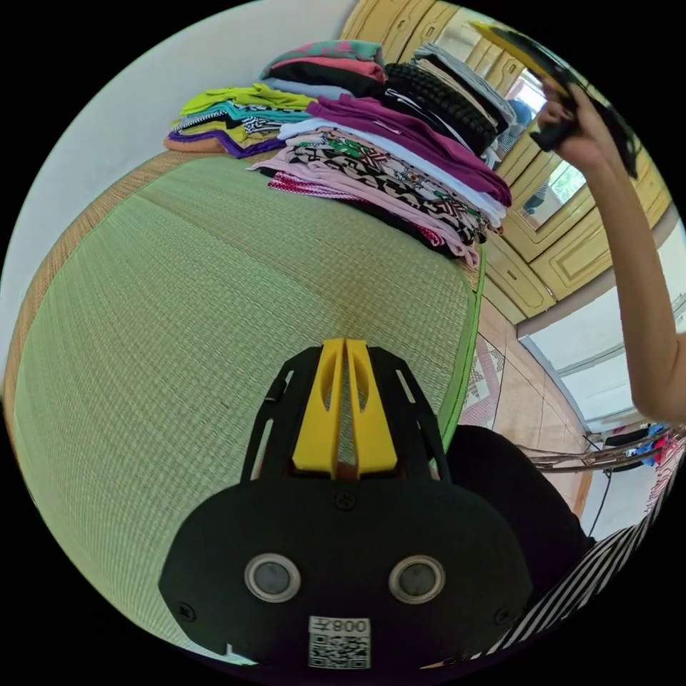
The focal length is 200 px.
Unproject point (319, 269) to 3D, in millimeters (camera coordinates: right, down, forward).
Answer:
(-23, -68, 160)

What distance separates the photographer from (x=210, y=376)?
0.380ft

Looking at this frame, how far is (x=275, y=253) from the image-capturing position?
15.6 centimetres

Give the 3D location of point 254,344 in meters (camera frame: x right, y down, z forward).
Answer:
(-0.065, -0.004, 0.130)

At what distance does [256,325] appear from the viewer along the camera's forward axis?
0.134 meters

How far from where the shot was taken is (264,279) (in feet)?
0.478

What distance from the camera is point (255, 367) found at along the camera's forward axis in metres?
0.127

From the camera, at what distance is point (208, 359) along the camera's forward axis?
0.388 ft

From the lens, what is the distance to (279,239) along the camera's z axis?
0.161 m

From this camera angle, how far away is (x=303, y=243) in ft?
0.544

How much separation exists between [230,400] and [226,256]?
12.2cm

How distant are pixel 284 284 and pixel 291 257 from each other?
29 mm

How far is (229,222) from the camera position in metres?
0.161

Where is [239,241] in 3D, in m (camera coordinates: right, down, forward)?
(-0.098, -0.099, 0.152)
